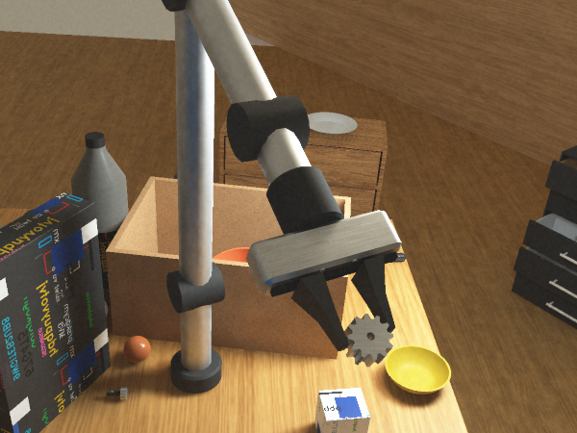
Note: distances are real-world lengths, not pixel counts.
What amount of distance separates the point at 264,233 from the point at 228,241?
76 millimetres

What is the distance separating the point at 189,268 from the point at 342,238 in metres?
0.36

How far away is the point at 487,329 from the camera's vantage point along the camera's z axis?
2.64 meters

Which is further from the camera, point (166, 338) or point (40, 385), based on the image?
point (166, 338)

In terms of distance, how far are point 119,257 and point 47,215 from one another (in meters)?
0.19

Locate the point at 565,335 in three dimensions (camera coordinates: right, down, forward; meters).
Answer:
(1.098, 0.470, 2.638)

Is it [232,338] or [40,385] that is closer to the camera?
[40,385]

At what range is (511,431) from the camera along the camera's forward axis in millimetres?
2190

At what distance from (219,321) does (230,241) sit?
251mm

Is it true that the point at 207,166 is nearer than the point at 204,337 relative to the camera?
Yes

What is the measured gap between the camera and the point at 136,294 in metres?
1.10

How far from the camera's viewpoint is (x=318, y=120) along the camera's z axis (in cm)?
242.7

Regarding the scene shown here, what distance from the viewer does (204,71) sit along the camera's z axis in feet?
2.62

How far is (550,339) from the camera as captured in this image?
8.570ft

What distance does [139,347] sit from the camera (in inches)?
42.32

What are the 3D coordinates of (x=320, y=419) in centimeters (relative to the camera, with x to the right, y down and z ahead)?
(4.6, 29.1, 96.7)

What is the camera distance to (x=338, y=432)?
946 millimetres
